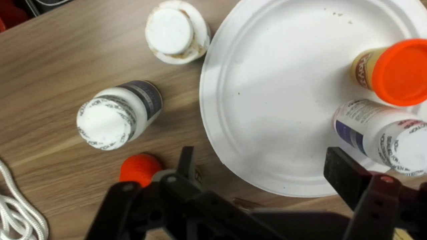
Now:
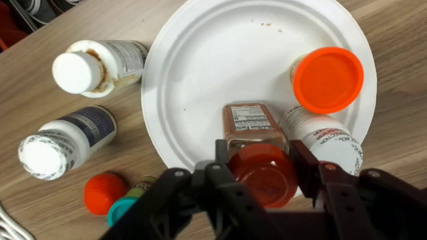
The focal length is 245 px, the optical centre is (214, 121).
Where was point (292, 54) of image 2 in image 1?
[357, 47]
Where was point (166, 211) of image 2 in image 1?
on the gripper
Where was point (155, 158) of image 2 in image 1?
[197, 142]
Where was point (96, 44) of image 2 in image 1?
[189, 6]
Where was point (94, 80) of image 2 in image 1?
[188, 41]
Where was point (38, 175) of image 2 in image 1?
[94, 144]
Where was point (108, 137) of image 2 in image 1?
[156, 115]
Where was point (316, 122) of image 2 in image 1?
[394, 113]
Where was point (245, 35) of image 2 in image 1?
[314, 23]
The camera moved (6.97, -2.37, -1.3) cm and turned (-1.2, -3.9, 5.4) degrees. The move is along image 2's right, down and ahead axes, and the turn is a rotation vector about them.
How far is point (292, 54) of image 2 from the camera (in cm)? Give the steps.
In image 1: (357, 47)
Lens distortion: small
Corrected for the turn = (357, 47) rotated by (1.2, 3.9, -5.4) degrees = (373, 23)
Disparity in x = 373 − 292 = 81 px
Pixels from centre = 373 − 214 = 159 px
Depth = (focal length × move right − pixels from centre × move ahead) / disparity = (245 × 6.97 − 159 × (-1.3)) / 81 = (1707.65 − (-206.7)) / 81 = 1914.35 / 81 = 23.6 cm
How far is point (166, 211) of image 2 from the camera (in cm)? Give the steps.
In image 1: it moves with the camera, so can't triangulate
Depth by eye ≈ 9.5 cm
